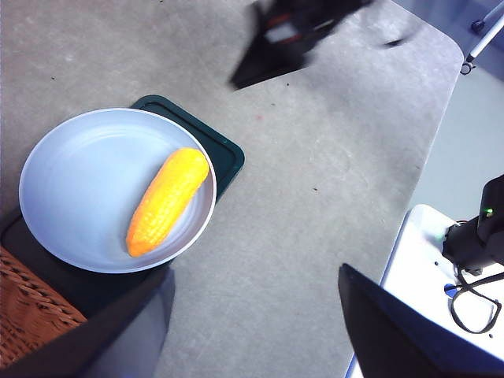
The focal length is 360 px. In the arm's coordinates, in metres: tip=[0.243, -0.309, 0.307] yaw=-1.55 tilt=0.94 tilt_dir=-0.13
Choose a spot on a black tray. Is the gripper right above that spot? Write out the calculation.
Black tray: at (90, 290)
Where the gripper would land: (203, 369)
Gap right in the image ≈ -0.121 m
Gap up in the image ≈ 0.070 m
Image right, in the arm's axes = (cos(yaw), sin(yaw)) = (cos(-1.55), sin(-1.55)) = (0.021, -1.000)
Image up, in the arm's axes = (-sin(yaw), cos(yaw)) = (1.000, 0.021)
Move = gap right × image right + gap up × image up = -0.121 × (0.021, -1.000) + 0.070 × (1.000, 0.021) = (0.067, 0.122) m
New position = tip + move = (0.243, -0.309) + (0.067, 0.122) = (0.310, -0.187) m
Distance to move = √(0.067² + 0.122²) = 0.139 m
Lined up (within 0.02 m)? 0.139 ≥ 0.02, so no
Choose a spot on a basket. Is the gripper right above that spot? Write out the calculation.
Basket: at (37, 315)
Where the gripper would land: (203, 369)
Gap right in the image ≈ -0.147 m
Gap up in the image ≈ 0.034 m
Image right, in the arm's axes = (cos(yaw), sin(yaw)) = (cos(-1.55), sin(-1.55)) = (0.021, -1.000)
Image up, in the arm's axes = (-sin(yaw), cos(yaw)) = (1.000, 0.021)
Move = gap right × image right + gap up × image up = -0.147 × (0.021, -1.000) + 0.034 × (1.000, 0.021) = (0.031, 0.148) m
New position = tip + move = (0.243, -0.309) + (0.031, 0.148) = (0.274, -0.161) m
Distance to move = √(0.031² + 0.148²) = 0.151 m
Lined up (within 0.02 m)? 0.151 ≥ 0.02, so no
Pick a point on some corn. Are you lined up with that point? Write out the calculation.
Corn: at (170, 192)
Where the gripper would land: (203, 369)
Gap right in the image ≈ -0.054 m
Gap up in the image ≈ 0.166 m
Image right, in the arm's axes = (cos(yaw), sin(yaw)) = (cos(-1.55), sin(-1.55)) = (0.021, -1.000)
Image up, in the arm's axes = (-sin(yaw), cos(yaw)) = (1.000, 0.021)
Move = gap right × image right + gap up × image up = -0.054 × (0.021, -1.000) + 0.166 × (1.000, 0.021) = (0.165, 0.057) m
New position = tip + move = (0.243, -0.309) + (0.165, 0.057) = (0.408, -0.252) m
Distance to move = √(0.165² + 0.057²) = 0.175 m
Lined up (within 0.02 m)? 0.175 ≥ 0.02, so no
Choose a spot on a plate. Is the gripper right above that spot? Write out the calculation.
Plate: at (88, 173)
Where the gripper would land: (203, 369)
Gap right in the image ≈ -0.150 m
Gap up in the image ≈ 0.200 m
Image right, in the arm's axes = (cos(yaw), sin(yaw)) = (cos(-1.55), sin(-1.55)) = (0.021, -1.000)
Image up, in the arm's axes = (-sin(yaw), cos(yaw)) = (1.000, 0.021)
Move = gap right × image right + gap up × image up = -0.150 × (0.021, -1.000) + 0.200 × (1.000, 0.021) = (0.197, 0.154) m
New position = tip + move = (0.243, -0.309) + (0.197, 0.154) = (0.440, -0.155) m
Distance to move = √(0.197² + 0.154²) = 0.250 m
Lined up (within 0.02 m)? 0.250 ≥ 0.02, so no
